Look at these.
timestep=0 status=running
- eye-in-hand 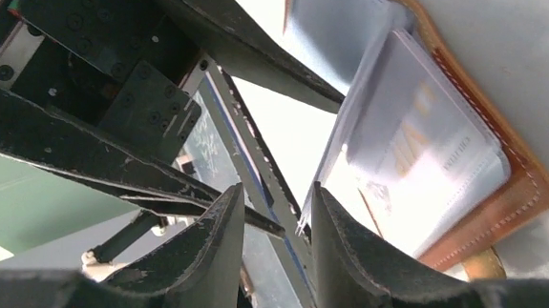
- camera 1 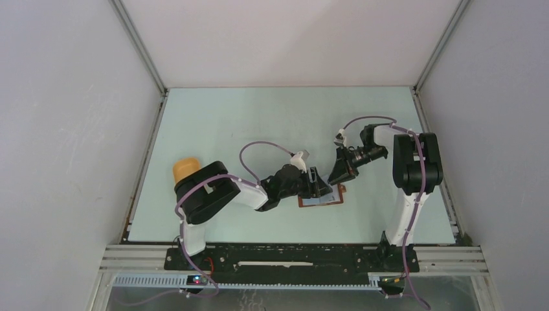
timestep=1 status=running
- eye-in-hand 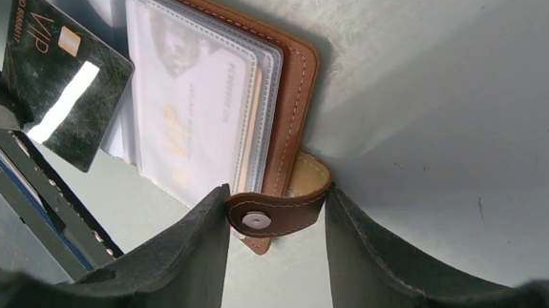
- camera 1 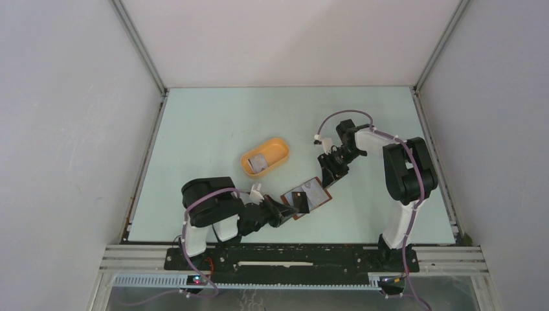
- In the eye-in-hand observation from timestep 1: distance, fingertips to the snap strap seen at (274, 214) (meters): 0.016
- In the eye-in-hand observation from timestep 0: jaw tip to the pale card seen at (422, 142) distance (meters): 0.055
